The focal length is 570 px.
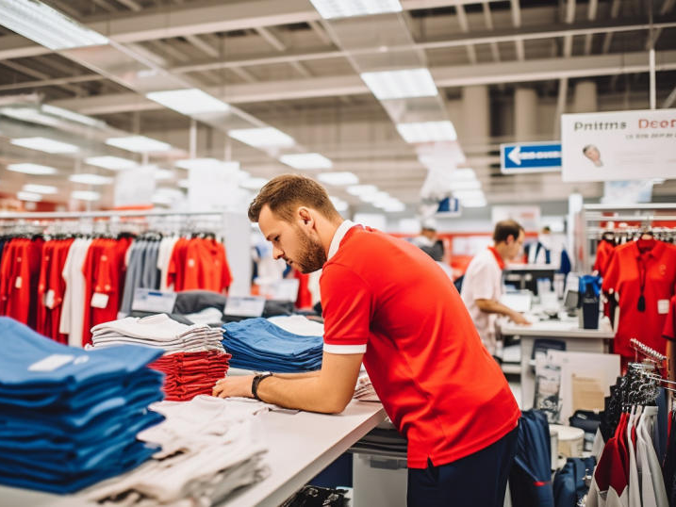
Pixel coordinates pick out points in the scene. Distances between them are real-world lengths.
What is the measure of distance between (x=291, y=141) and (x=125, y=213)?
431cm

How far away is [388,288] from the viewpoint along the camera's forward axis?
1.57m

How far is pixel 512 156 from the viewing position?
755 centimetres

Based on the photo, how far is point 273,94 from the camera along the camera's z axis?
8622mm

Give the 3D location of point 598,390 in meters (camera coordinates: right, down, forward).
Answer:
(1.98, 1.04, 4.39)

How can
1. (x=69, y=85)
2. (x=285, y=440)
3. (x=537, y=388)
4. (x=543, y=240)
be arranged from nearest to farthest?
(x=285, y=440)
(x=537, y=388)
(x=69, y=85)
(x=543, y=240)

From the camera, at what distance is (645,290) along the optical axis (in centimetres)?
486

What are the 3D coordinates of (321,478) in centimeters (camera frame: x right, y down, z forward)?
(-7, 102, 257)

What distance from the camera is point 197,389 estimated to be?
1.85 meters

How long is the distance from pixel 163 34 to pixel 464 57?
442 cm

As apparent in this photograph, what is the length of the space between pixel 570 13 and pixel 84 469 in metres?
7.23

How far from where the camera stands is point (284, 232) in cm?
175

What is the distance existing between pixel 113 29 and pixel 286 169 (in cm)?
912

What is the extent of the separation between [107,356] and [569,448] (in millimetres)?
3323

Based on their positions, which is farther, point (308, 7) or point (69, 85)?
point (69, 85)

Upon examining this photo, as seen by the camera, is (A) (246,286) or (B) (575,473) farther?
(A) (246,286)

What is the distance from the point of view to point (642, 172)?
17.0 feet

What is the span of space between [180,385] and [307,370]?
1.47ft

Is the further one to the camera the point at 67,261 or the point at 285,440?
the point at 67,261

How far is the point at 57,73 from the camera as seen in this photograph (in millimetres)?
8020

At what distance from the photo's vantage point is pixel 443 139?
27.8ft

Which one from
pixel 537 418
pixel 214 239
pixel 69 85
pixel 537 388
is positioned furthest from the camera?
pixel 69 85

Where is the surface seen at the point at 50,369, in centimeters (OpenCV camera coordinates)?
(-54, 22, 103)
